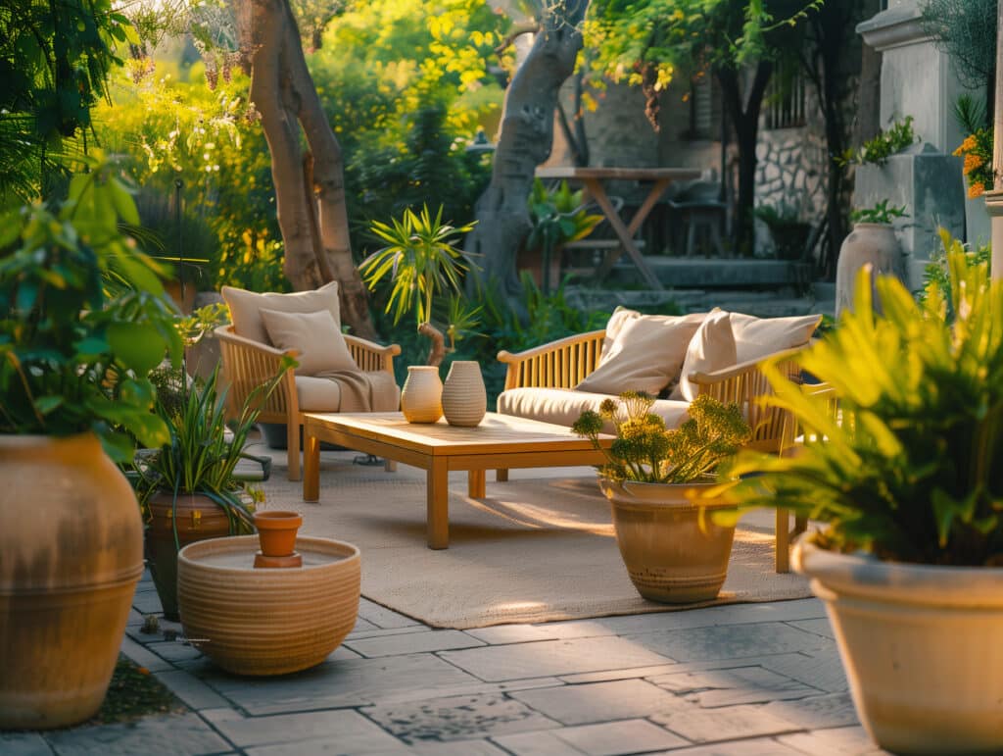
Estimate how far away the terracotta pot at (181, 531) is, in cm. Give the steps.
Endpoints: (176, 495), (175, 620)
Physical size ≈ 34.0 cm
Apparent size = √((176 - 175)² + (620 - 495)²) = 125 px
Focal length ≈ 1440 px
Distance = focal length · physical size / apparent size = 1440 · 34.0 / 125 = 391.7 cm
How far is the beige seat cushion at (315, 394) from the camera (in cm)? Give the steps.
Endpoints: (297, 394), (340, 394)
Physical size ≈ 21.0 cm
Apparent size = 340 - 297 = 43 px
Distance = focal length · physical size / apparent size = 1440 · 21.0 / 43 = 703.3 cm
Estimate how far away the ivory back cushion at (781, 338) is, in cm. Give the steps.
Endpoints: (730, 318), (822, 319)
Physical size ≈ 39.1 cm
Apparent size = √((822 - 730)² + (319 - 318)²) = 92 px
Distance = focal length · physical size / apparent size = 1440 · 39.1 / 92 = 612.0 cm
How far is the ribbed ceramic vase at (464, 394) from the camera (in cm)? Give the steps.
Endpoints: (465, 360), (465, 427)
Physical size ≈ 27.6 cm
Apparent size = 427 - 360 = 67 px
Distance = focal length · physical size / apparent size = 1440 · 27.6 / 67 = 593.2 cm
